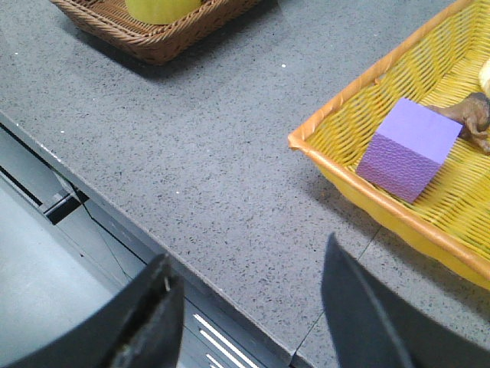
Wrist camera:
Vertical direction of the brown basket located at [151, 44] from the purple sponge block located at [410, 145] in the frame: up
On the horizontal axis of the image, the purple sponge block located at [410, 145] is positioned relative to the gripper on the right.
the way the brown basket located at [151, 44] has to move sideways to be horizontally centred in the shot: right.
